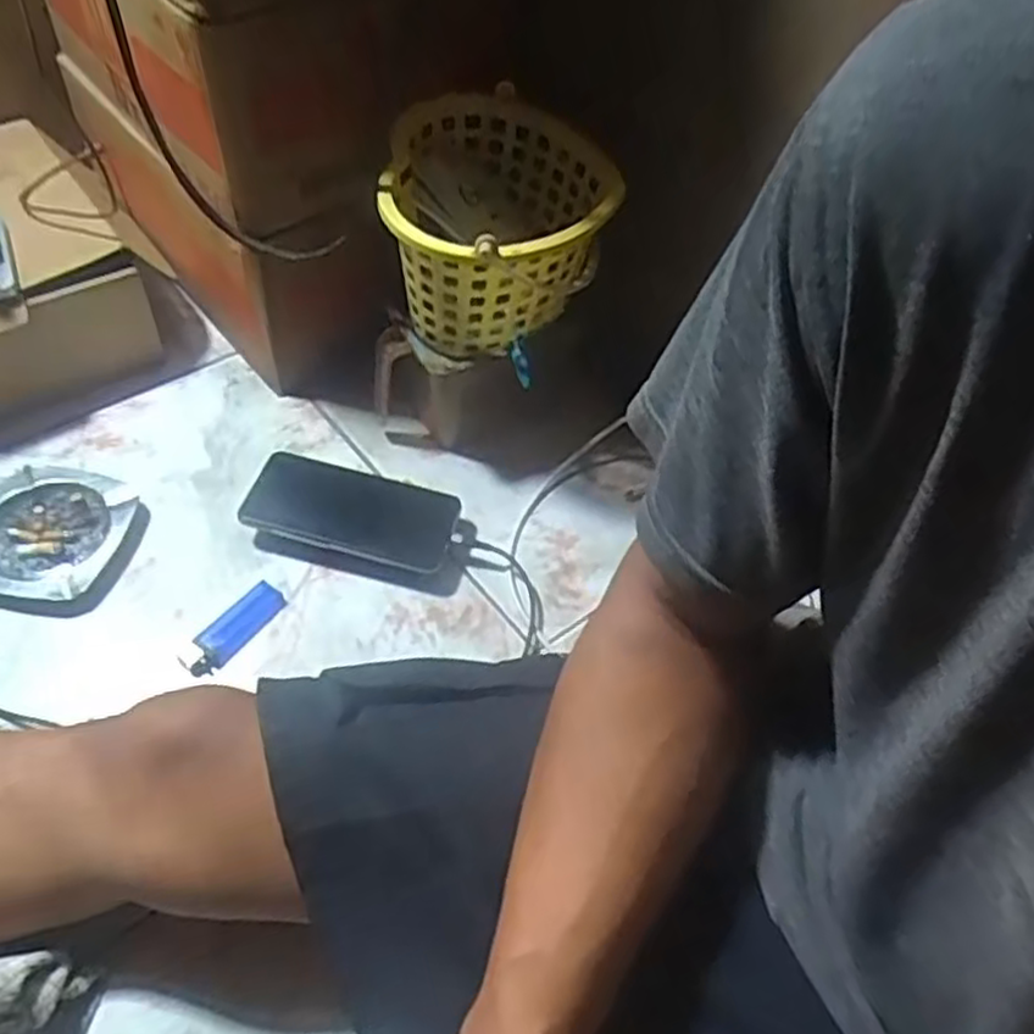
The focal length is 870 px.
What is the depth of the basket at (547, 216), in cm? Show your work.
Edges: (499, 85), (499, 356)
Actual size ~ 20.5 cm
Size in the image = 356 - 85 = 271 px
Depth = focal length * actual size / size in the image = 870 * 20.5 / 271 = 65.8 cm
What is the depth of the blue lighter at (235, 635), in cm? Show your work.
Edges: (189, 671), (275, 588)
Actual size ~ 8.5 cm
Size in the image = sqrt((275 - 189)**2 + (671 - 588)**2) = 120 px
Depth = focal length * actual size / size in the image = 870 * 8.5 / 120 = 61.6 cm
